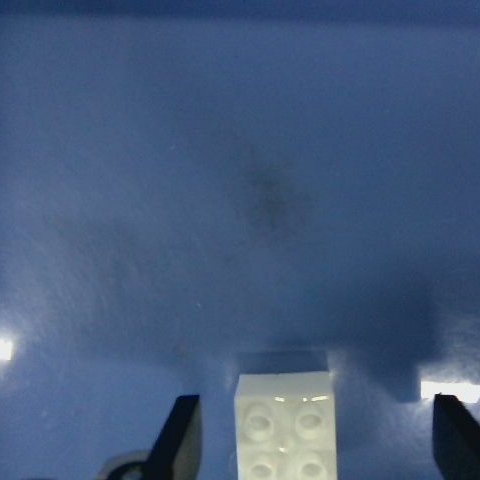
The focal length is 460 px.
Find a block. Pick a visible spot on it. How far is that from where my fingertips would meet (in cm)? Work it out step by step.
Where the fingertips would meet: at (319, 408), depth ≈ 16.0 cm
Block: at (284, 410), depth ≈ 14.6 cm
Ahead = object depth - fingertip depth = 14.6 - 16.0 = -1.4 cm
Right of the fingertips ≈ -1.2 cm
Down from the fingertips ≈ -0.4 cm
Total distance = √(ahead² + right² + down²) = √((-1.4)² + (-1.2)² + (-0.4)²) = 1.9 cm
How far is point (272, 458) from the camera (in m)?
0.147
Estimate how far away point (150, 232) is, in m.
0.160
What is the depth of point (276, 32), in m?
0.151
